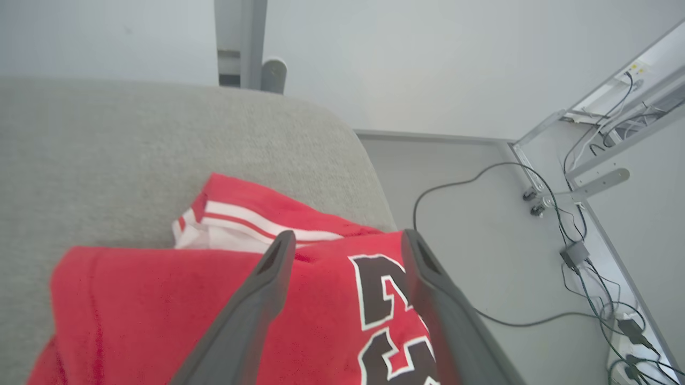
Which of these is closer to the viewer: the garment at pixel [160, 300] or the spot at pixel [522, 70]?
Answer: the garment at pixel [160, 300]
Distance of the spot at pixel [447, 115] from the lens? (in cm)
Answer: 85.3 centimetres
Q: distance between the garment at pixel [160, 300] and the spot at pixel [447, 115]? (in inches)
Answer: 34.9 inches
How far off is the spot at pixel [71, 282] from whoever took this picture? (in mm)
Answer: 137 millimetres
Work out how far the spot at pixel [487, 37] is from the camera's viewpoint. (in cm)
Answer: 63.3 centimetres
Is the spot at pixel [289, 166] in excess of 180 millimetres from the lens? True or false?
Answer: true
